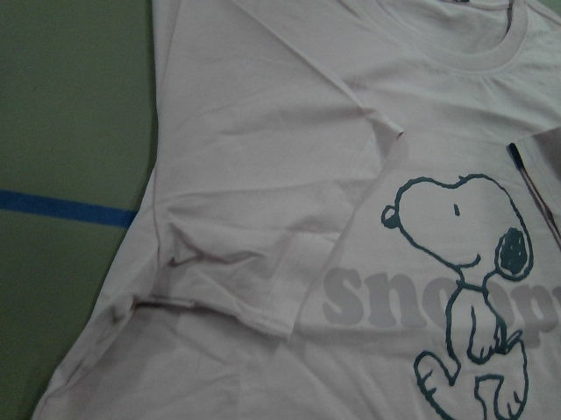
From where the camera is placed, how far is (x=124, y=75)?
0.240m

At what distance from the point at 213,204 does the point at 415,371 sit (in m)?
0.155

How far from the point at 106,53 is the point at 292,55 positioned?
11.7 cm

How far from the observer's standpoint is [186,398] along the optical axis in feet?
0.665

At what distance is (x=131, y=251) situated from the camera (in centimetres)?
20.8

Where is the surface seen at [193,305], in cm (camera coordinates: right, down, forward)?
(-4.6, 4.9, 21.3)

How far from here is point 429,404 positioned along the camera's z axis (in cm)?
24.0

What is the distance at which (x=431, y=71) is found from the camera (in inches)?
12.24

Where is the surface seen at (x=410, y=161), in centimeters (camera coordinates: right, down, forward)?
(9.0, -3.5, 28.3)

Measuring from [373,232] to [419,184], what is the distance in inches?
2.06

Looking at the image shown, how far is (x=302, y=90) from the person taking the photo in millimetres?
272

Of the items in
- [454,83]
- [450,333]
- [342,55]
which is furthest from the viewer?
[454,83]

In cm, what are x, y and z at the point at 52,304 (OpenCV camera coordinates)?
(-11.1, 4.5, 19.8)

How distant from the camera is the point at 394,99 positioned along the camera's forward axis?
293 mm

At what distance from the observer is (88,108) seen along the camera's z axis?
229 mm

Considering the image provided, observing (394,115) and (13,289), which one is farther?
(394,115)

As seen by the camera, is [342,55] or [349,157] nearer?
[349,157]

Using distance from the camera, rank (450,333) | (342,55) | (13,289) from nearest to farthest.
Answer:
1. (13,289)
2. (450,333)
3. (342,55)

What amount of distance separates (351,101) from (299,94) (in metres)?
0.038

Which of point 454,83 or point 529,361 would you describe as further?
point 454,83

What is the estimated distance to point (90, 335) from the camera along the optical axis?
0.190 m

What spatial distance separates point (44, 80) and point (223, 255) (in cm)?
13.9

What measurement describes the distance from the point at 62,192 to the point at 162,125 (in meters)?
0.065
